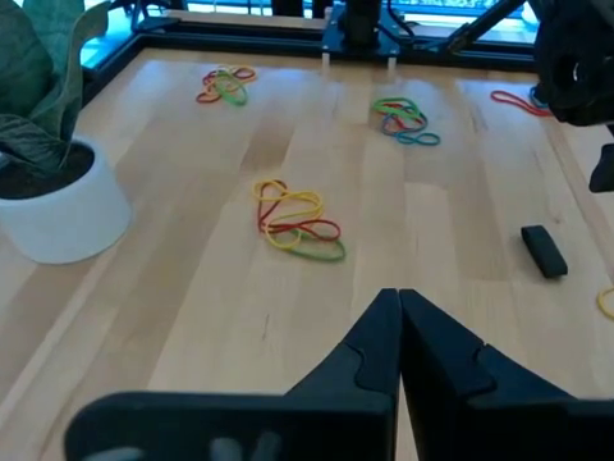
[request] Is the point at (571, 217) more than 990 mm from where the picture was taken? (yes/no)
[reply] no
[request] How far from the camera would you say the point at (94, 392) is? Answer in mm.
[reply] roughly 306 mm
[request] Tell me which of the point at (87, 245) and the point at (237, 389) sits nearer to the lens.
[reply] the point at (237, 389)
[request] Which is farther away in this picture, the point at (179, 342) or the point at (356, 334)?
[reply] the point at (179, 342)
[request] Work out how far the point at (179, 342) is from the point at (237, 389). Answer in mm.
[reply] roughly 63 mm
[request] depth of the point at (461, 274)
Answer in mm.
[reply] roughly 365 mm
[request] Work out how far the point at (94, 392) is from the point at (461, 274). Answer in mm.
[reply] roughly 306 mm
